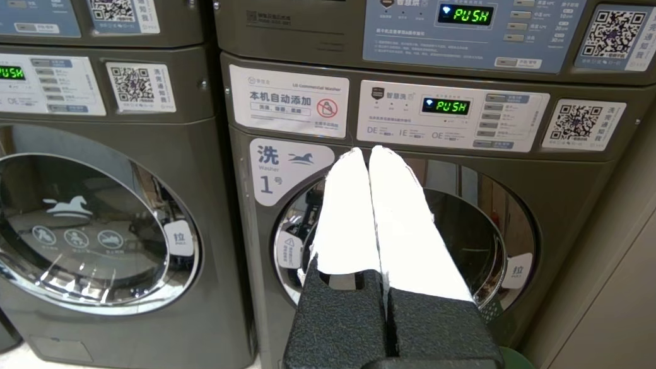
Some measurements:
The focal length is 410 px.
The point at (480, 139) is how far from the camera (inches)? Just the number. 26
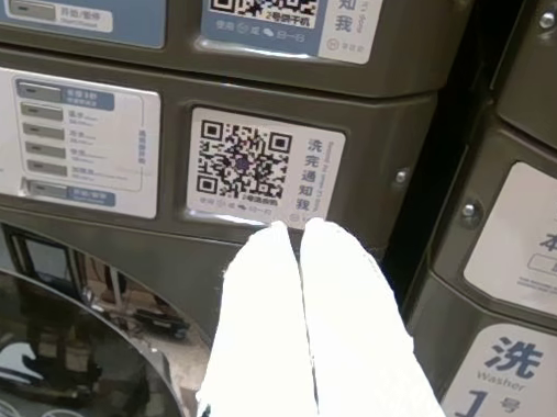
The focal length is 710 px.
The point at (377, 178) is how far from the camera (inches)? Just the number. 20
